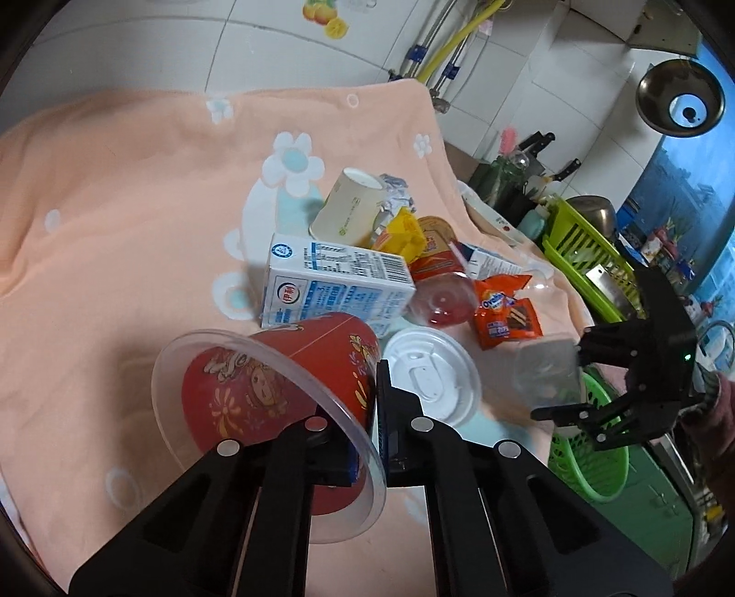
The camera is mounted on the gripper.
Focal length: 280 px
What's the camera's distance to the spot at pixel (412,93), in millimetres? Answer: 428 millimetres.
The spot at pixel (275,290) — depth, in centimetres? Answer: 18.3 centimetres.
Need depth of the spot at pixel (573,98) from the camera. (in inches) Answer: 22.5 inches.
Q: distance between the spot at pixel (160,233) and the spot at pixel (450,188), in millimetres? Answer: 474 millimetres.
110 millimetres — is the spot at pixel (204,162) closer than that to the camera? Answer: No.
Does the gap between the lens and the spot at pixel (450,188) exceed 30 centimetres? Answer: Yes.
